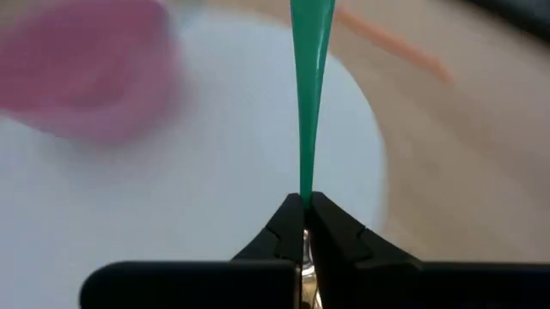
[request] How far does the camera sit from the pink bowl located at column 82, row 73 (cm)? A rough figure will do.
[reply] 27cm or so.
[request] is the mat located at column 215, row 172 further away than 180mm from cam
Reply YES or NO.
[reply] YES
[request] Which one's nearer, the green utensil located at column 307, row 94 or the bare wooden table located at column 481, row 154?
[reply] The green utensil is the nearer one.
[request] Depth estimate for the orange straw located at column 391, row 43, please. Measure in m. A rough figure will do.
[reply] Around 0.31m.
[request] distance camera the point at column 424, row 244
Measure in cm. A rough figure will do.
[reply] It's 20cm away.
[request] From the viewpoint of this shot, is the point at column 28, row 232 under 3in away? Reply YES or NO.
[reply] NO
